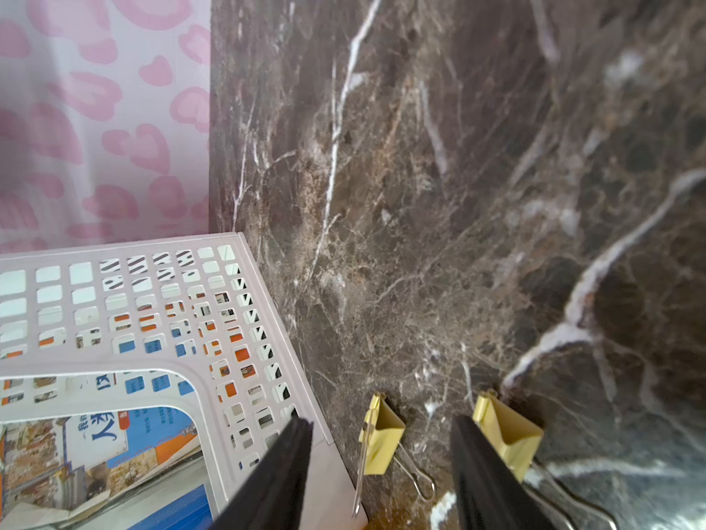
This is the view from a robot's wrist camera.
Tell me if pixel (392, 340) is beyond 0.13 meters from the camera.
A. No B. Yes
B
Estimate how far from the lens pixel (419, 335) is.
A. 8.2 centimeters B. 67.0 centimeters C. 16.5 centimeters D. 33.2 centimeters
C
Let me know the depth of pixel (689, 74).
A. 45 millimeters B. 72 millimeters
B
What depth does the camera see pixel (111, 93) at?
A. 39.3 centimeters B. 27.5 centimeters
A
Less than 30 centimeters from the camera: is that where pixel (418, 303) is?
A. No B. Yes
B
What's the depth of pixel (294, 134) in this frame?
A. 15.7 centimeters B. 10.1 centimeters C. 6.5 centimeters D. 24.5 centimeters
D
